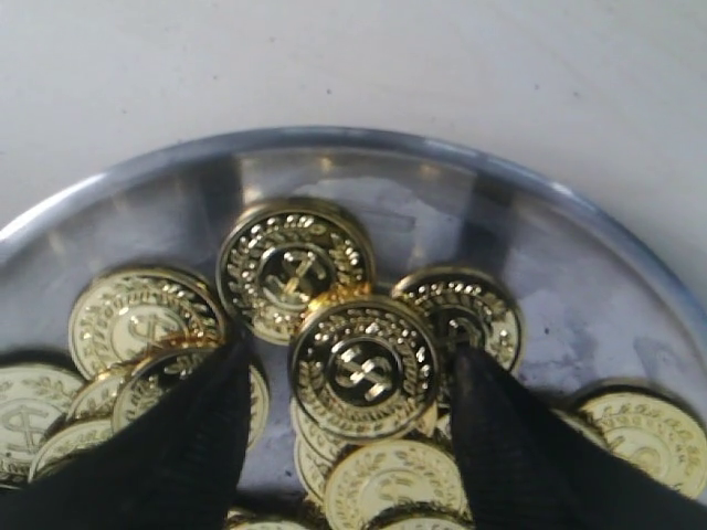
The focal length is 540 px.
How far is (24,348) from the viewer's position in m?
0.121

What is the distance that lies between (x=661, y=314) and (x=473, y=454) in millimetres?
53

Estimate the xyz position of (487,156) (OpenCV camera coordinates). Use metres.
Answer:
(0.027, -0.017, 0.108)

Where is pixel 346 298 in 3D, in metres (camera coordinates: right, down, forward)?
(-0.001, 0.013, 0.121)

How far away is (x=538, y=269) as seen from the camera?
0.402 feet

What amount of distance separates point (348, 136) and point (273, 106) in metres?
0.019

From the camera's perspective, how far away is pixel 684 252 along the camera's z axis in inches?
4.97

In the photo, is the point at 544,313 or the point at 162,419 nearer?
the point at 162,419

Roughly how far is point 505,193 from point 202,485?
0.078 metres

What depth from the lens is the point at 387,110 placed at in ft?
0.381

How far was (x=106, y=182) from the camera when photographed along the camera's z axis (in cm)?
10.4

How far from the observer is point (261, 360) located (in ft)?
0.411

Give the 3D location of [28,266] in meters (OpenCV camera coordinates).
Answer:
(-0.067, 0.005, 0.113)

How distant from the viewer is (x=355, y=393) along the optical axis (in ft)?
0.410

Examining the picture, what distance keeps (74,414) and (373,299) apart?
73mm

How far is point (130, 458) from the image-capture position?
2.88 inches

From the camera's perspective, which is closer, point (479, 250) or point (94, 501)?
point (94, 501)

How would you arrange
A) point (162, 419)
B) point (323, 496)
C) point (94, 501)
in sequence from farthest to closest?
point (323, 496) > point (162, 419) > point (94, 501)

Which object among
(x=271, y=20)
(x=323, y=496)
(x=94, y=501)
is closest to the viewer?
(x=94, y=501)

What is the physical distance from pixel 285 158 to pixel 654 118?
0.080m

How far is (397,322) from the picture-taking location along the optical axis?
0.122 metres

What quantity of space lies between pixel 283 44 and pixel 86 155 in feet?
0.156

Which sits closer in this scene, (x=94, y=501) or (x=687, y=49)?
(x=94, y=501)
